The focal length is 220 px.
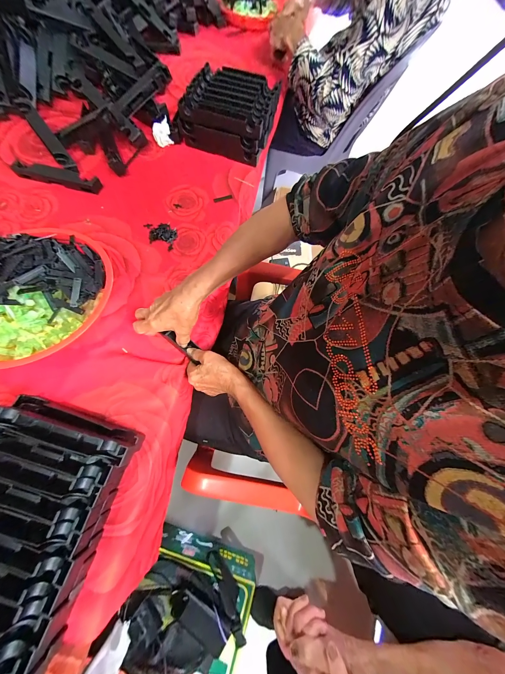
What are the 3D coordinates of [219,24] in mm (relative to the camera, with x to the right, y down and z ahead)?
(-111, -1042, 739)

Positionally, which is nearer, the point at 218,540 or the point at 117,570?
the point at 117,570

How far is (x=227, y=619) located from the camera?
1.924 feet

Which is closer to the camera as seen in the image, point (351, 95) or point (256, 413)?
point (256, 413)

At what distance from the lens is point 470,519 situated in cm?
12.6

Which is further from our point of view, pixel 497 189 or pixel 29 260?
pixel 29 260

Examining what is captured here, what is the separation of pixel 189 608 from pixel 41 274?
0.891m

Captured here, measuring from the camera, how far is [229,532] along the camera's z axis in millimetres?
773

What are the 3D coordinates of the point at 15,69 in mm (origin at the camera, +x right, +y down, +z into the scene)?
(-589, -664, 551)

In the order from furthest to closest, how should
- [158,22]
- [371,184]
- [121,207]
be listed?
1. [158,22]
2. [121,207]
3. [371,184]

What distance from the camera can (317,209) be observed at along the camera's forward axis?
291 millimetres

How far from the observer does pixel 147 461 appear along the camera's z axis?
33.8cm

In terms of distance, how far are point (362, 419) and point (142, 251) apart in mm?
508

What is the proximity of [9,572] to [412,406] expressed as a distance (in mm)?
455

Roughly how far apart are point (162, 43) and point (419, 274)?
1.090 metres

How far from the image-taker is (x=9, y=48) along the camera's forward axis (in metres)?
0.540

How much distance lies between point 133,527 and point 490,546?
39.0 centimetres

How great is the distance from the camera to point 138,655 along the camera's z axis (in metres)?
0.558

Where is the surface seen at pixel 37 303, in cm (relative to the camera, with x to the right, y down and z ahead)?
(-33.2, -5.2, 34.1)

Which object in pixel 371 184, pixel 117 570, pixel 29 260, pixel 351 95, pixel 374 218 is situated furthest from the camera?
pixel 351 95

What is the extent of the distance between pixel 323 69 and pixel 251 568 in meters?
1.396

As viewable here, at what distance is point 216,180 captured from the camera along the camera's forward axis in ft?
1.811

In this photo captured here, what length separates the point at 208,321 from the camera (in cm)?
49.8
